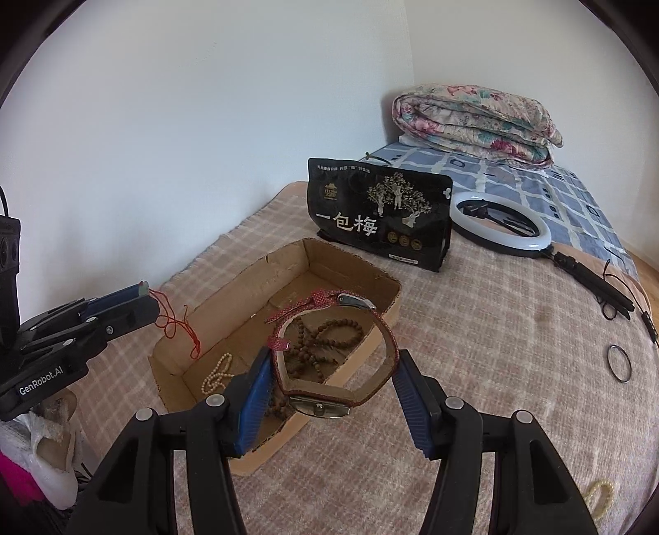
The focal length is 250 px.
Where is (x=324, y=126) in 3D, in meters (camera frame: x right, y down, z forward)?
(-0.021, -0.483, 0.662)

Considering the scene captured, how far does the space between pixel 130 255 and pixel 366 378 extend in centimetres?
43.8

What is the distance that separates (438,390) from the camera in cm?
8.3

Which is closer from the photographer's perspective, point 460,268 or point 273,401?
point 273,401

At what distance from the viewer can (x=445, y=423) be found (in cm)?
6.9

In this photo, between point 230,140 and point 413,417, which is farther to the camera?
point 230,140

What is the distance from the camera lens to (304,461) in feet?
0.65

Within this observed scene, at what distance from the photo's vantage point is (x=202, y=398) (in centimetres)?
24.7

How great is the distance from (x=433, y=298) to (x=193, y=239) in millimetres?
456

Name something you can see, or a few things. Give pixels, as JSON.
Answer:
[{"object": "black bangle", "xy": [620, 362]}, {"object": "red cord", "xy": [173, 322]}, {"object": "red-strapped watch", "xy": [329, 366]}, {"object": "ring light", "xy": [500, 224]}, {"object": "pale bead bracelet", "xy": [599, 494]}]

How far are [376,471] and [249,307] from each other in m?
0.25

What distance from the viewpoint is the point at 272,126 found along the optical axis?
516 millimetres

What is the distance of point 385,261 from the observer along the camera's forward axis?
1.283 ft

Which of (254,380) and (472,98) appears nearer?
(254,380)

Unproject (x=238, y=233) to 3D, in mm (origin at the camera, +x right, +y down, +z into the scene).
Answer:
(-197, -112, 504)

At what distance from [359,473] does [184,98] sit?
610mm

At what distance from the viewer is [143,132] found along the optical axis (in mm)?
283

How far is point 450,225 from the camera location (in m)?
0.35
